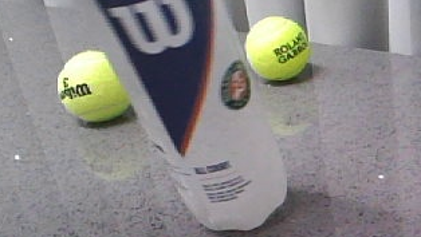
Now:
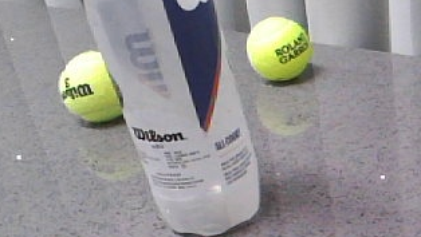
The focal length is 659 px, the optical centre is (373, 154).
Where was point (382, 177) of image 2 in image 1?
[381, 177]
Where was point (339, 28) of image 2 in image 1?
[338, 28]
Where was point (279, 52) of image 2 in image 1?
[278, 52]
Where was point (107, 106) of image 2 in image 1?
[106, 105]
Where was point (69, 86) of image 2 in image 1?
[67, 86]
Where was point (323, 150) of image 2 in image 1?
[322, 150]
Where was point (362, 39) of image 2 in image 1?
[361, 38]
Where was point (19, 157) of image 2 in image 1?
[17, 157]
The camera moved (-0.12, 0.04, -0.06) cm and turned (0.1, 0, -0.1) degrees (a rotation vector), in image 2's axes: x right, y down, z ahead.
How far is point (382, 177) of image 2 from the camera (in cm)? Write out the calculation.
Match in image 1: (381, 177)
Lens distortion: small
Corrected for the turn = (381, 177) rotated by (-0.1, 0, 0.1) degrees = (381, 178)
Disparity in x = 381 − 382 = -1 px, too small to triangulate
Estimated depth ≈ 52.1 cm
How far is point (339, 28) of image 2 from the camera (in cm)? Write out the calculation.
Match in image 1: (338, 28)
Lens distortion: small
Corrected for the turn = (338, 28) rotated by (-0.1, 0, 0.1) degrees = (338, 29)
Disparity in x = 338 − 339 = -1 px, too small to triangulate
Estimated depth ≈ 81.5 cm
